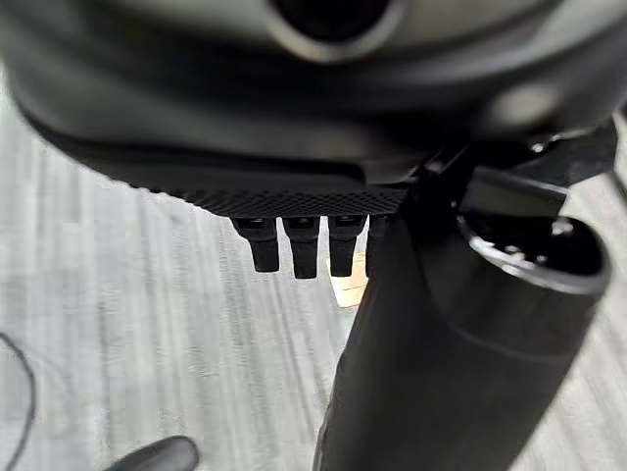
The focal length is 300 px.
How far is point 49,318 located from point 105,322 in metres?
0.116

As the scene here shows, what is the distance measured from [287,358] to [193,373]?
20.0 centimetres

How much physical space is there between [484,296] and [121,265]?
0.797m

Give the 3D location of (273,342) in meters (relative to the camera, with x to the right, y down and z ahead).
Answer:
(-0.125, 0.221, 0.683)

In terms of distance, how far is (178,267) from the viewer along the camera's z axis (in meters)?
0.688

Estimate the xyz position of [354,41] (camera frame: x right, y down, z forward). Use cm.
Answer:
(0.4, -2.9, 4.2)

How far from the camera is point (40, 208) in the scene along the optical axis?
0.690m

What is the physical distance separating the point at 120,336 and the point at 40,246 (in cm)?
28.8

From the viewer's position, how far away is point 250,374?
65.4cm

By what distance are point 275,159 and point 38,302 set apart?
33.32 inches

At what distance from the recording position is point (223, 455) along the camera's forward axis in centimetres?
60.5

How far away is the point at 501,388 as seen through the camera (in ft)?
0.206

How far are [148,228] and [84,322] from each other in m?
0.237

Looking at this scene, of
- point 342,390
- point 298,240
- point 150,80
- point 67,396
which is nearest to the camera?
point 150,80

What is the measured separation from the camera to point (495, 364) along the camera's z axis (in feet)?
0.197

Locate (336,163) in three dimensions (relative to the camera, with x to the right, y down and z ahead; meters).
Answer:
(0.002, -0.017, 0.062)

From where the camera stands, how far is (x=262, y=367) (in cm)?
66.3

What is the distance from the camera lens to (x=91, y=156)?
60 mm

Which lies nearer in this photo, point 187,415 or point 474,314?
point 474,314

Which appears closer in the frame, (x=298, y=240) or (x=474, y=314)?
(x=474, y=314)

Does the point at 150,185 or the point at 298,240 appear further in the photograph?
the point at 298,240

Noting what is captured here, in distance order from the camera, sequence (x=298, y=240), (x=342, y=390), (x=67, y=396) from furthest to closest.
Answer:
(x=67, y=396)
(x=298, y=240)
(x=342, y=390)

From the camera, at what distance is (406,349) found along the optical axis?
7.0cm
